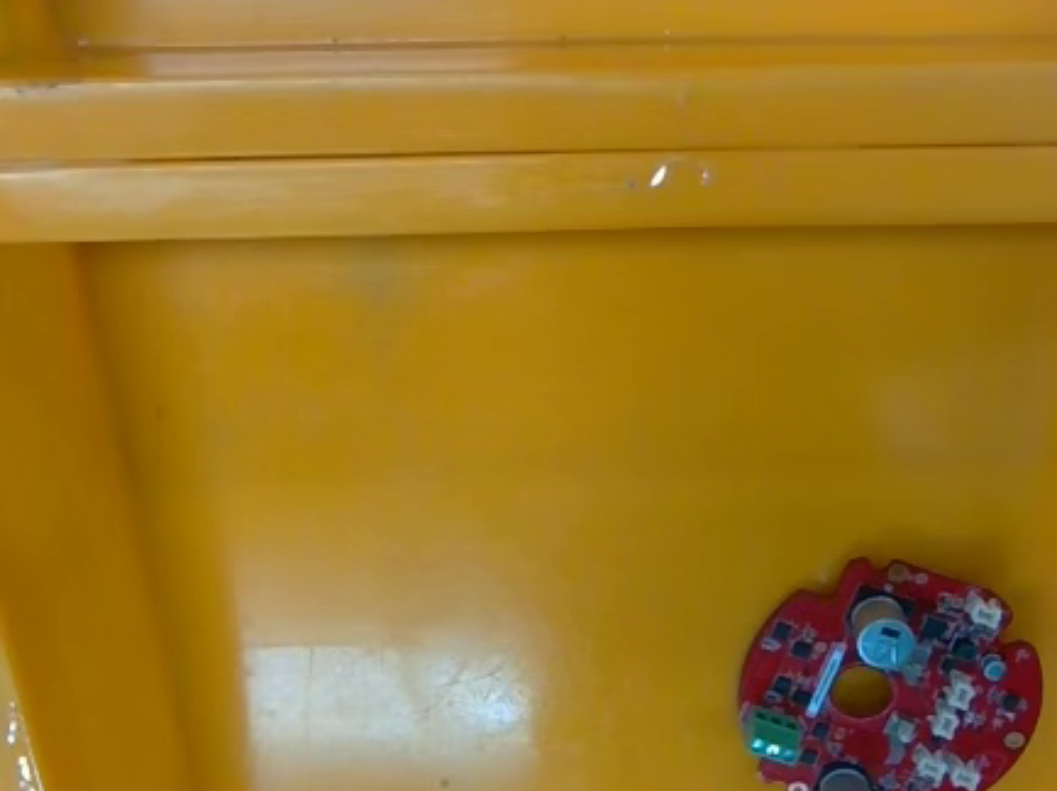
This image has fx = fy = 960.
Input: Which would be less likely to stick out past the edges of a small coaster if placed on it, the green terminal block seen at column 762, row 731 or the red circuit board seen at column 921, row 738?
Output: The green terminal block
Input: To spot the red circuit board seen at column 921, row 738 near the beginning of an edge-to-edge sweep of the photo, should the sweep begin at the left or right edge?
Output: Right
